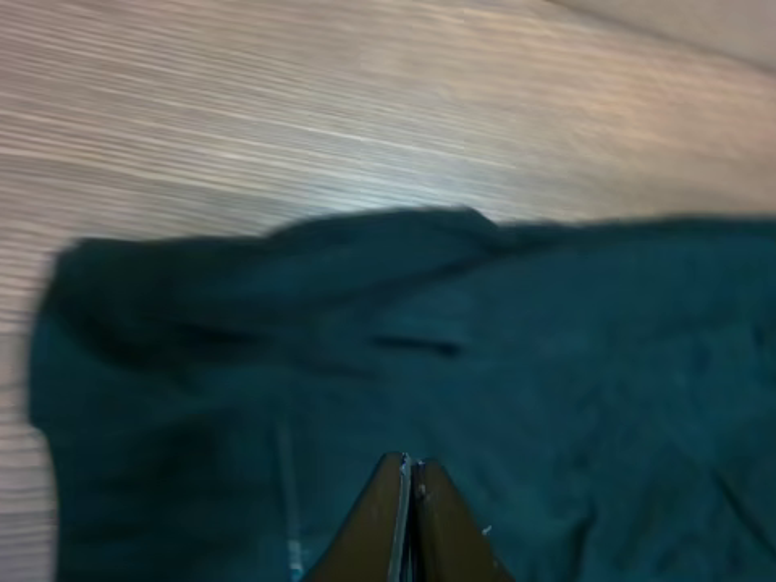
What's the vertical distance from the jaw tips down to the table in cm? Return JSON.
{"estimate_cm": 20.0}
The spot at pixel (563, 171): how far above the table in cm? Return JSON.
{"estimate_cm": 0.0}
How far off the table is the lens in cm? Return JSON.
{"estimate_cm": 29.4}
